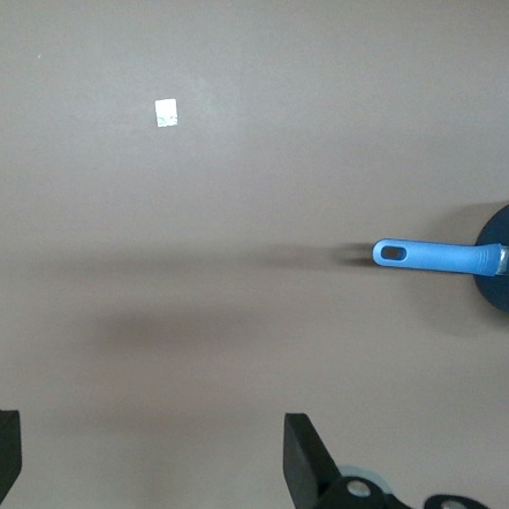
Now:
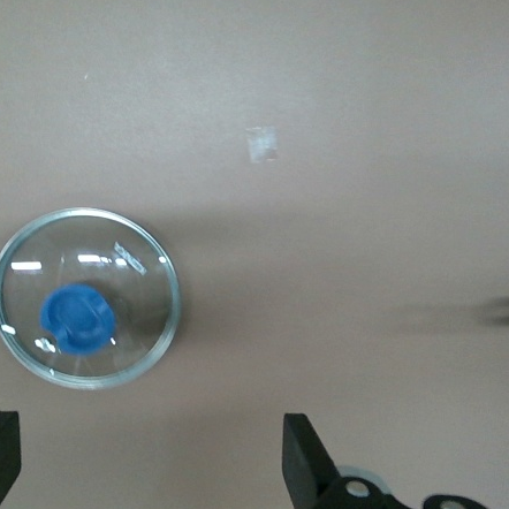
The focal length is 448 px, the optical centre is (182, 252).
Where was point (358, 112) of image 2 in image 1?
[238, 91]
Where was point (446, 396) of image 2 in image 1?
[308, 320]
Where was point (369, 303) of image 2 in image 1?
[246, 239]
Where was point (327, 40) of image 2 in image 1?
[215, 37]
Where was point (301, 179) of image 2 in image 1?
[194, 139]
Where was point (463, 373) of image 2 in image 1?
[321, 302]
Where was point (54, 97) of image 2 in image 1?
[14, 66]
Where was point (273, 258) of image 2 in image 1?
[172, 198]
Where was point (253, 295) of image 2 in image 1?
[157, 226]
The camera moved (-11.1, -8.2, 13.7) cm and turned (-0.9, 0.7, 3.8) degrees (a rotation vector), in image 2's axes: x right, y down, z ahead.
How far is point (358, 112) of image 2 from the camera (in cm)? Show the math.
Match in image 1: (238, 91)
Lens distortion: small
With the camera's turn undone = (238, 91) rotated by (0.9, -0.7, -3.8) degrees = (222, 80)
Shift in x = 222 - 358 = -136 px
Pixels from centre = 222 - 182 = 40 px
Depth = (focal length * move right - pixels from centre * move ahead) / shift = (448 * (-11.1) - 40 * 13.7) / (-136) = (-4972.8 - 548) / (-136) = -5520.8 / (-136) = 40.6 cm
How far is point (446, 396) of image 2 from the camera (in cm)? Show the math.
Match in image 1: (308, 320)
Lens distortion: small
With the camera's turn undone = (308, 320) rotated by (0.9, -0.7, -3.8) degrees = (306, 304)
Shift in x = 306 - 446 = -140 px
Pixels from centre = 306 - 182 = 124 px
Depth = (focal length * move right - pixels from centre * move ahead) / shift = (448 * (-11.1) - 124 * 13.7) / (-140) = (-4972.8 - 1698.8) / (-140) = -6671.6 / (-140) = 47.7 cm
